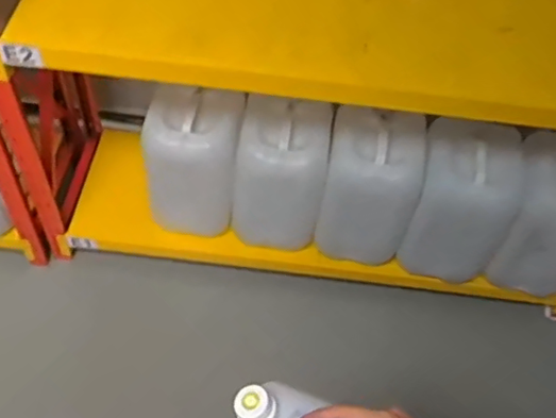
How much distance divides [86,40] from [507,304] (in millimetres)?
1345

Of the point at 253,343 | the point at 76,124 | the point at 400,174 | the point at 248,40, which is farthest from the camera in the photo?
the point at 253,343

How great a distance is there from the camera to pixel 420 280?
1.736m

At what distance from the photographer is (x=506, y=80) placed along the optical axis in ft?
3.919

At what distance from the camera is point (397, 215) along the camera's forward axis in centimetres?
157.4

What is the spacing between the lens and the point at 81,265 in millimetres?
1942

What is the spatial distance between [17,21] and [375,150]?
0.809 metres

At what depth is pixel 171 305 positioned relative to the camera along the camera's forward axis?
2.049 metres

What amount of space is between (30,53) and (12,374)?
1.269 metres

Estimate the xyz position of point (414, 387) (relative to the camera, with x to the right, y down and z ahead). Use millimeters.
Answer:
(442, 580, 2025)

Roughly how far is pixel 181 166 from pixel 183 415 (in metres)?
1.055

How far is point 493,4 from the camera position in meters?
1.246

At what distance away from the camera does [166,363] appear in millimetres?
2128

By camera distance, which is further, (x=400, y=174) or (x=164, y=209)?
(x=164, y=209)

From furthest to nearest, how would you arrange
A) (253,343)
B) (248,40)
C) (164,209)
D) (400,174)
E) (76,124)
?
(253,343)
(76,124)
(164,209)
(400,174)
(248,40)

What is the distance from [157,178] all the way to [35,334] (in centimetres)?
87.4

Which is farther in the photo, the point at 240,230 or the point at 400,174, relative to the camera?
the point at 240,230

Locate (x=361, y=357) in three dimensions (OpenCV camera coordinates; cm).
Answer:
(27.1, 48.1, 201.2)

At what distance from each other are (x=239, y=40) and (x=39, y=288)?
1.277 m

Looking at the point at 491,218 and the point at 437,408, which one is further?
the point at 437,408

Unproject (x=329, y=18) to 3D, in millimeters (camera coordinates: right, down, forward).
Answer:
(100, -375, 1224)

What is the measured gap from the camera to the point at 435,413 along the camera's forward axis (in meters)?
2.060

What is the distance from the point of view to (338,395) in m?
2.089
